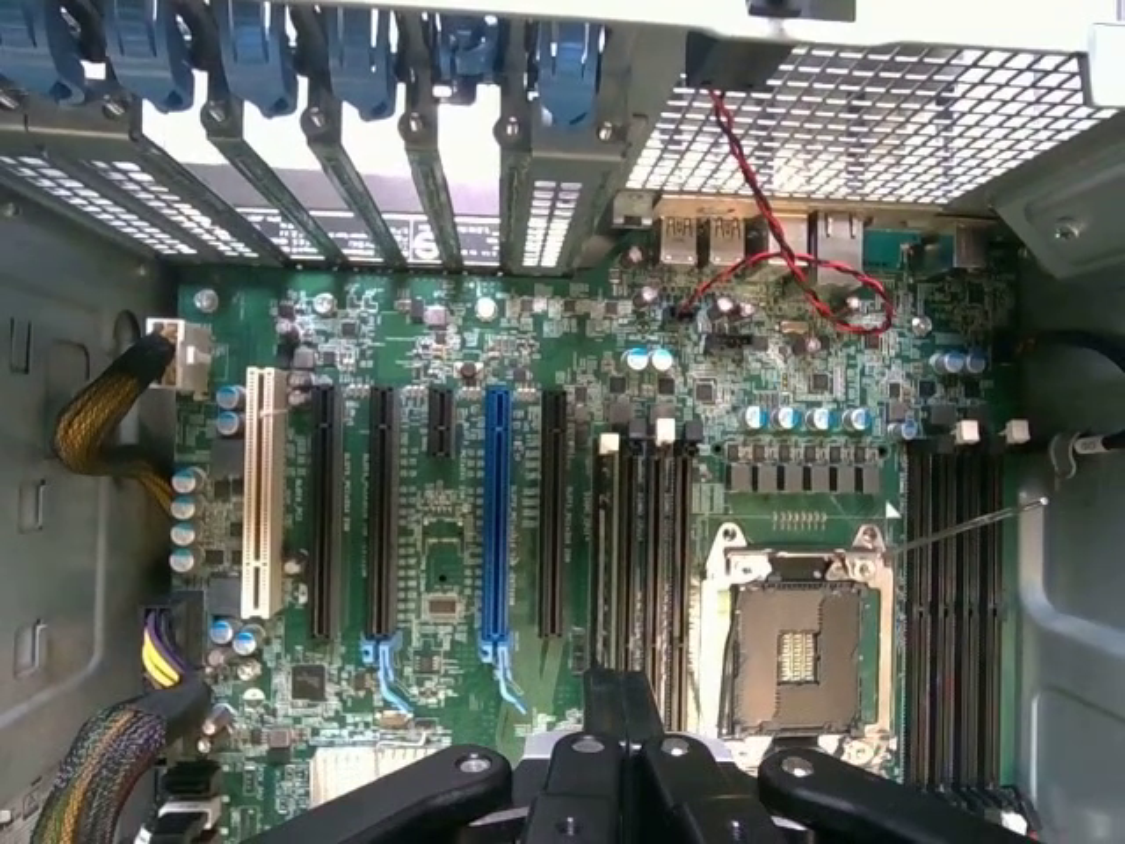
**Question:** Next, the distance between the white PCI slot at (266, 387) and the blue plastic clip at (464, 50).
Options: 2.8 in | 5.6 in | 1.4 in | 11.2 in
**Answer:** 5.6 in

